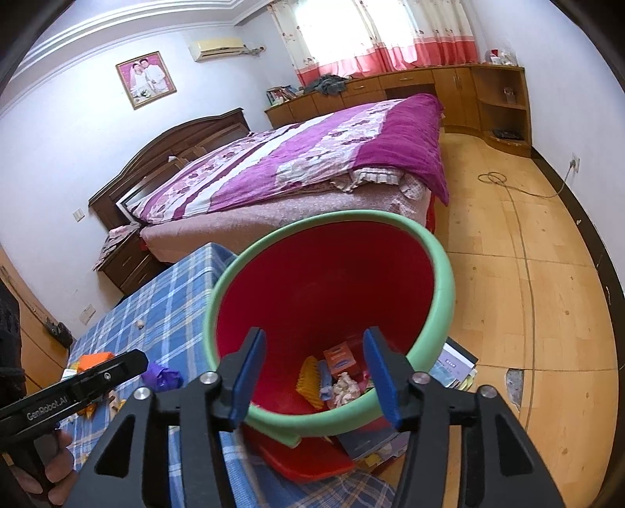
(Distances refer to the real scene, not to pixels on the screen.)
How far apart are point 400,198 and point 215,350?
49.2cm

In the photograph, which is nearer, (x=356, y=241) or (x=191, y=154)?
(x=356, y=241)

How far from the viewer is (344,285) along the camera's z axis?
34.4 cm

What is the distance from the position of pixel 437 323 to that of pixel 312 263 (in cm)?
21.2

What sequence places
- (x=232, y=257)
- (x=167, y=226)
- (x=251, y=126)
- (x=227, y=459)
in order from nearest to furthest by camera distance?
(x=227, y=459), (x=232, y=257), (x=167, y=226), (x=251, y=126)

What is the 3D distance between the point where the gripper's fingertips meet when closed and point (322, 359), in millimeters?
292

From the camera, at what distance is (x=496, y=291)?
699 millimetres

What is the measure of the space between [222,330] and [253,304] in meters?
0.062

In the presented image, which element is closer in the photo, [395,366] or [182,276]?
[395,366]

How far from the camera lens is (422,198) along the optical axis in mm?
518

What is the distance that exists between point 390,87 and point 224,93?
6.569 ft

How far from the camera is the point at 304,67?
7.748 ft

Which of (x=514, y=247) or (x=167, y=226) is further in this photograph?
(x=167, y=226)

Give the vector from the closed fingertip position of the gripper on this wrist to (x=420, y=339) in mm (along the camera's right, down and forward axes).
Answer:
(64, 5, 3)

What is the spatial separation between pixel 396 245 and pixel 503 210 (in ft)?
3.974

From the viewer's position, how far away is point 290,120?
9.301 ft

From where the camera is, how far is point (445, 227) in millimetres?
1033

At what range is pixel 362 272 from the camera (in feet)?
1.046

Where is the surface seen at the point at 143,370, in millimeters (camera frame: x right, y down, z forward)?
(-126, 73, 134)

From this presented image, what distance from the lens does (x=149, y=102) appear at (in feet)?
4.976

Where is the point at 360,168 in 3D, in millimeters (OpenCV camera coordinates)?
(115, -255, 545)

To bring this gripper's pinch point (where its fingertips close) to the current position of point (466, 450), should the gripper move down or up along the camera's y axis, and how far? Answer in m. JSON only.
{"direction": "down", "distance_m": 0.022}

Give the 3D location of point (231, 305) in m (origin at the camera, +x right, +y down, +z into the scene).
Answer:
(-0.098, 0.041, 0.272)

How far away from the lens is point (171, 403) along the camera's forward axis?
6.3 cm

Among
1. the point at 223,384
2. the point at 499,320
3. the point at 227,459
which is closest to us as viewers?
the point at 223,384

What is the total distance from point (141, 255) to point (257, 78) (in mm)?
2972

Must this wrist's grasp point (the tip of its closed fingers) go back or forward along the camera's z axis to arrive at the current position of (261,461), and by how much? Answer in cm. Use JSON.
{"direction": "forward", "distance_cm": 5.5}
